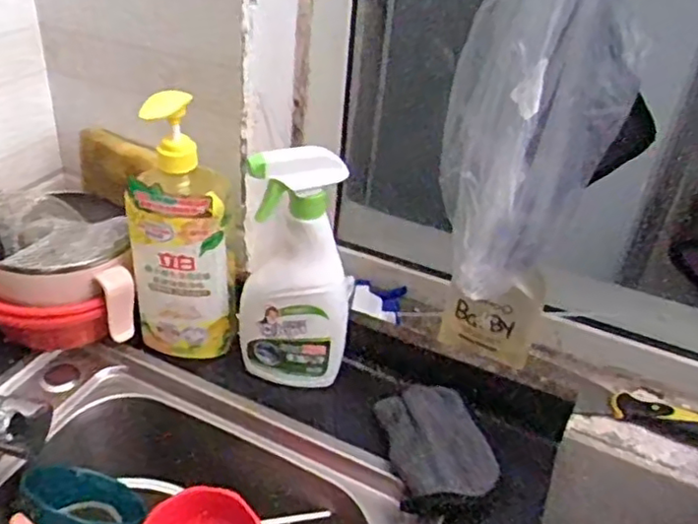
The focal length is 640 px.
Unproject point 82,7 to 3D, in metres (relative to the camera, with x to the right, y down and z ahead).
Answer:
(-0.269, -0.256, 0.620)

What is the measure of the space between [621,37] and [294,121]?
1.103 ft

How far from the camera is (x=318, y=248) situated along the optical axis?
55.3cm

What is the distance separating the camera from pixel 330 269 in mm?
567

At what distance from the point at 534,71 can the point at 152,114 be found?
1.003ft

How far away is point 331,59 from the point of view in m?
0.650

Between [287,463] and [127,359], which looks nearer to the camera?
[287,463]

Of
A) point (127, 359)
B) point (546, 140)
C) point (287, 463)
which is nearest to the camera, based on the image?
point (546, 140)

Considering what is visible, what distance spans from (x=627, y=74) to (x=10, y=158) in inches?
23.92

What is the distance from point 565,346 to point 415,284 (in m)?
0.169

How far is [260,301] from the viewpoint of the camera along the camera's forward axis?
58.6 cm

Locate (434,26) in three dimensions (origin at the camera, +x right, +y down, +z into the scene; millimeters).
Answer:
(100, -275, 747)

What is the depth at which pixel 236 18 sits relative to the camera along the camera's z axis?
0.547 meters

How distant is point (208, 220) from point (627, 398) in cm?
43.9

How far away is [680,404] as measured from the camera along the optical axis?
2.201 ft

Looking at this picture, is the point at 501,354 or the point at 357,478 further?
the point at 501,354

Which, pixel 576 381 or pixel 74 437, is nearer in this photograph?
pixel 74 437

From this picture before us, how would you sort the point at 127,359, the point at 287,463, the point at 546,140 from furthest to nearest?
the point at 127,359
the point at 287,463
the point at 546,140

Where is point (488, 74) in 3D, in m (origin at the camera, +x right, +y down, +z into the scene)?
(0.113, -0.152, 0.522)

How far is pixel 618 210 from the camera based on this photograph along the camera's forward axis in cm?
92.1

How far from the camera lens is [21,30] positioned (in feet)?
2.080

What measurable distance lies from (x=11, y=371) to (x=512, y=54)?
1.803 feet

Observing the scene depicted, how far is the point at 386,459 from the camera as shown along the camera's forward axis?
56.7 cm
